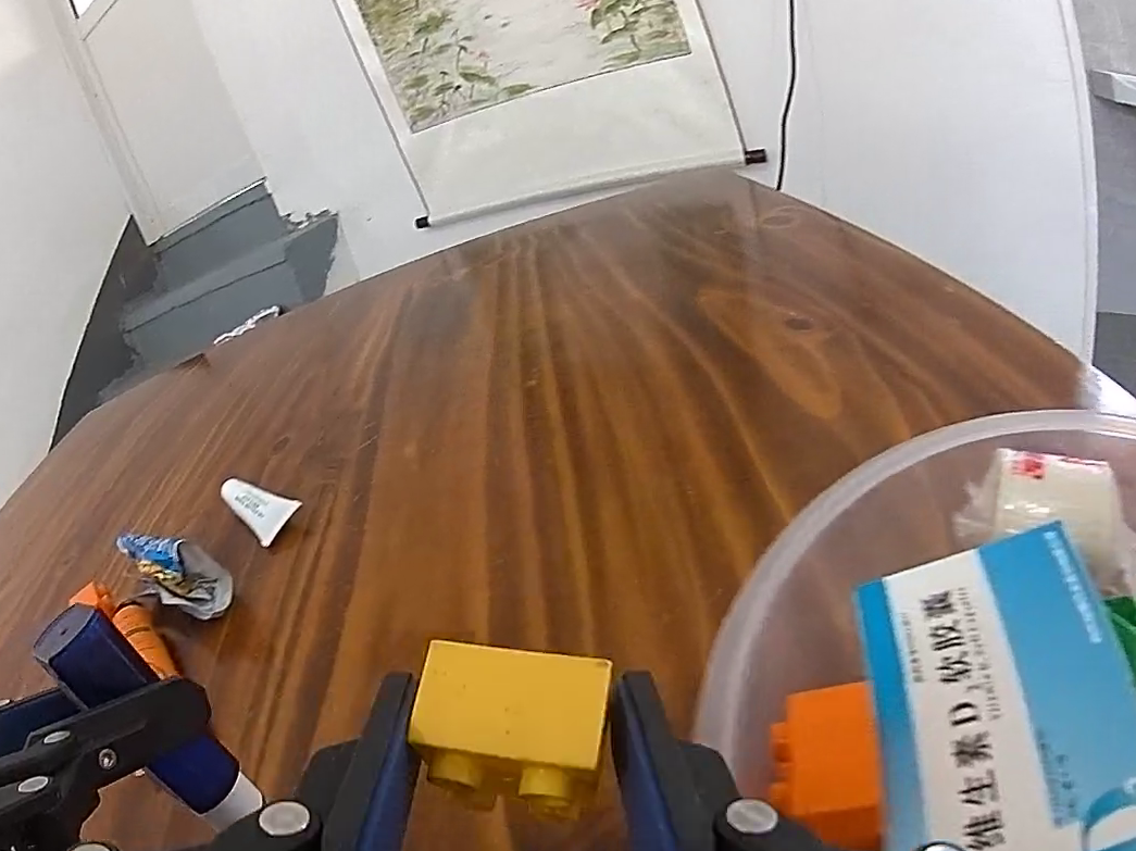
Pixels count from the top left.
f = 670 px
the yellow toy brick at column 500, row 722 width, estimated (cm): 3.1
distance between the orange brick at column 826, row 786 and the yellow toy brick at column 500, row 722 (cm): 6.7
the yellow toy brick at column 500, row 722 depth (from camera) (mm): 104
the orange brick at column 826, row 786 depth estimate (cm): 11.4
